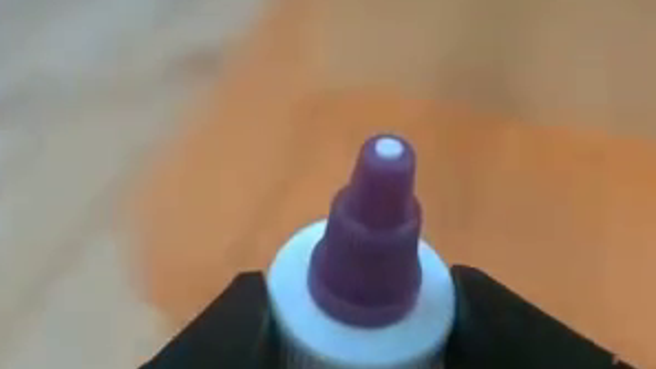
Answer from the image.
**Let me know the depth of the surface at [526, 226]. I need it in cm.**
~27.4 cm

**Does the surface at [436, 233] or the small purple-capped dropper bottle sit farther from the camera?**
the surface at [436, 233]

